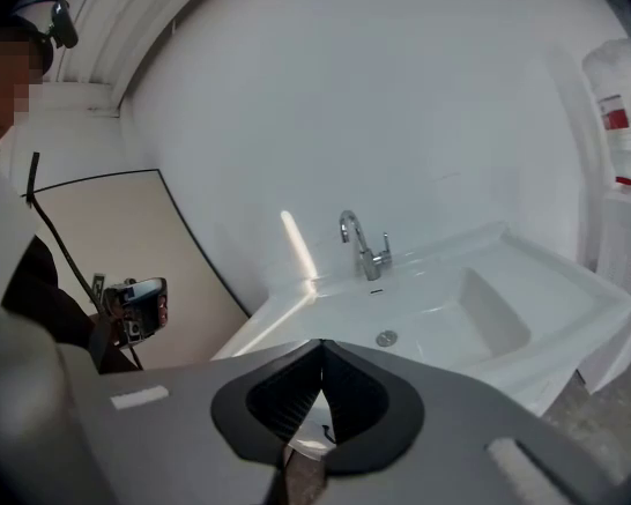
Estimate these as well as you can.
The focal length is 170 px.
Query: I want to know how far point (361,309) is from the camera. In cm, please. Round it.
Result: 51 cm
Query: I want to know how far point (375,153) is from the camera. In cm, please. Round it.
Result: 52 cm
Query: I want to know how far point (399,309) is from the camera. In cm, please. Round it.
Result: 44 cm
Query: I want to know how far point (253,229) is from the camera. In cm, please. Round it.
Result: 77 cm
